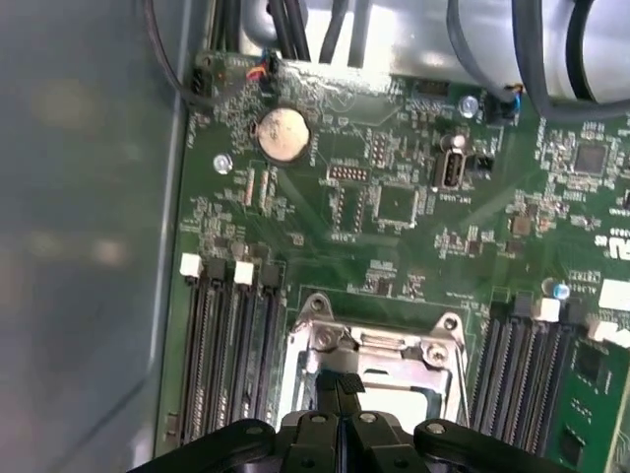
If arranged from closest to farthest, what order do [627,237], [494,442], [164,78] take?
[494,442], [164,78], [627,237]

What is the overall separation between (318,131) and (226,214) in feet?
0.17

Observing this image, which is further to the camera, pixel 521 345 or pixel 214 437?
pixel 521 345

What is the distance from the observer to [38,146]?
8.3 cm

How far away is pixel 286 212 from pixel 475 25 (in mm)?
114

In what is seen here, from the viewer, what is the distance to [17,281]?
8.3cm

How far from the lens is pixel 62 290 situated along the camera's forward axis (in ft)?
0.33

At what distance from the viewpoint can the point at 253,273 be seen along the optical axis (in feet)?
0.49

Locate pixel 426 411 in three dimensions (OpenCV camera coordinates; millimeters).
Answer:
(47, 70, 162)

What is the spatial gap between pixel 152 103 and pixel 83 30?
0.04 meters

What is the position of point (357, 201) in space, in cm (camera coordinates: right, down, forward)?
(1.8, -1.7, 16.1)

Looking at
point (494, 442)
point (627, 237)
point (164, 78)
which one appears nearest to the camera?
point (494, 442)

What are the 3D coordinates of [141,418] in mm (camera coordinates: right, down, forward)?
(-72, 73, 161)

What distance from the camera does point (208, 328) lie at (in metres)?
0.17

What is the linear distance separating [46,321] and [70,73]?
60mm

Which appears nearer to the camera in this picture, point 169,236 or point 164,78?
point 164,78

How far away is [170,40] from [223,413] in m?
0.15

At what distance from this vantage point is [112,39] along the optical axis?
104 mm

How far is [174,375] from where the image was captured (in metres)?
0.17

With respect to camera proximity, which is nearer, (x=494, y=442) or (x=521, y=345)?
(x=494, y=442)

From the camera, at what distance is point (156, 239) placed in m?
0.15

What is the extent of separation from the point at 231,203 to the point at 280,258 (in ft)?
0.10

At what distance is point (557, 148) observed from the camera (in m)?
0.16
